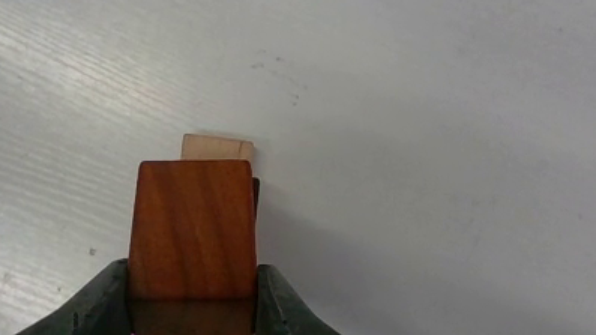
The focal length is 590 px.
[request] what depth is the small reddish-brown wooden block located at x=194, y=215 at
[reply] Its depth is about 14.3 cm.
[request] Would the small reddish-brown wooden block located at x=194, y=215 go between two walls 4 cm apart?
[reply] Yep.
